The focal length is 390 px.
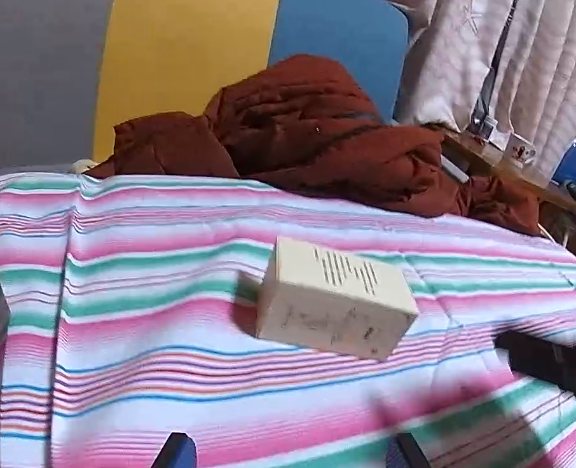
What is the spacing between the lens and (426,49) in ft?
3.265

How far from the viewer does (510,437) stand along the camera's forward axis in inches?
8.74

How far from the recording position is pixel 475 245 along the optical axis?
0.490m

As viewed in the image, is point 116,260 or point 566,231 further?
point 566,231

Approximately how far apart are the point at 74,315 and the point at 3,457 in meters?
0.102

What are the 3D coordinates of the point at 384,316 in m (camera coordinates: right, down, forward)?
(0.061, 0.051, 0.239)

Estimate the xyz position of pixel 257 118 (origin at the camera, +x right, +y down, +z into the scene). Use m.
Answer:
(-0.037, -0.149, 0.483)

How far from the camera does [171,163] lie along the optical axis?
0.464 meters

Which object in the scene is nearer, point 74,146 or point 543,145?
point 74,146

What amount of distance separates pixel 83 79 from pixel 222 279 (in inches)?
29.30

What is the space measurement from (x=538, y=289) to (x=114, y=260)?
50.5 centimetres

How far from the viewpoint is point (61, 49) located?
706 mm

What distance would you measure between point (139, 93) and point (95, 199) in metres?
0.568

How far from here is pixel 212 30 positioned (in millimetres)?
804

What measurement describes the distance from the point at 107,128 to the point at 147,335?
0.749 metres

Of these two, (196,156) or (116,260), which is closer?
(116,260)

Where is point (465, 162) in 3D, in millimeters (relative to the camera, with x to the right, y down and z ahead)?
(479, -219, 990)

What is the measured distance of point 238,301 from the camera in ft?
0.858

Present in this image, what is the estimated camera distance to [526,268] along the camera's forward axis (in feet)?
1.608

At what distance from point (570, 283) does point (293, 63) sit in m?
0.536

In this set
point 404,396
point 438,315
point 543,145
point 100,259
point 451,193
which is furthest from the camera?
point 543,145

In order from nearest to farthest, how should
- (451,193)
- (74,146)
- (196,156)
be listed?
(196,156) < (451,193) < (74,146)

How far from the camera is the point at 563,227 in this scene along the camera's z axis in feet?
5.143
